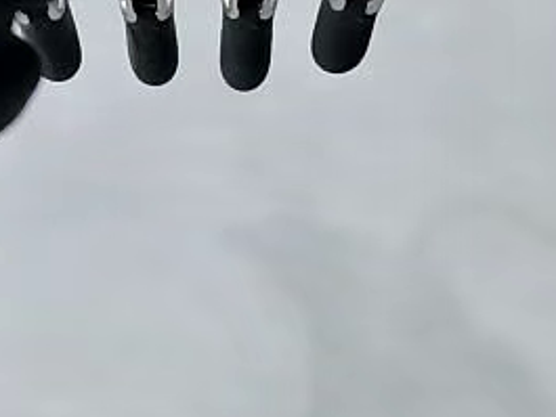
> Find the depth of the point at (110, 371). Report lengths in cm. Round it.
28 centimeters.
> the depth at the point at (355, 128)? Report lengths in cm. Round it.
That's 33 centimeters.
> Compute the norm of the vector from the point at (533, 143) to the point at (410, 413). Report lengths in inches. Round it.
I get 6 inches.
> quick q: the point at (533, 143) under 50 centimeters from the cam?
yes
